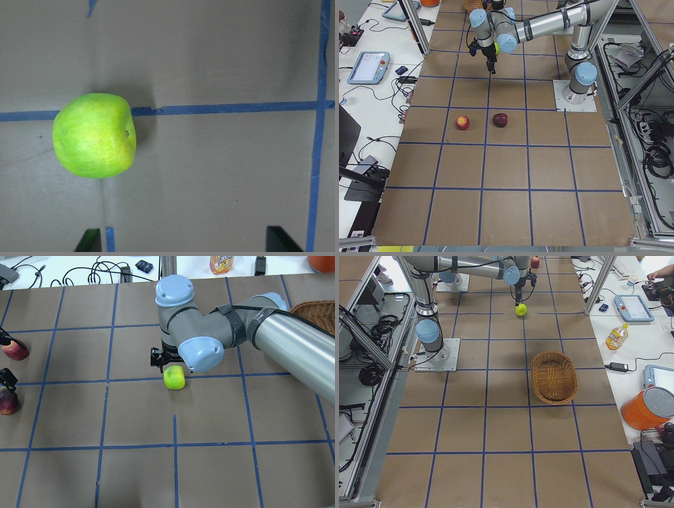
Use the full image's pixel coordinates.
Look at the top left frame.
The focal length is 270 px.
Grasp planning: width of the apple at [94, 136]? about 3.1 in
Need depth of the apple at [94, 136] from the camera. about 9.1 in
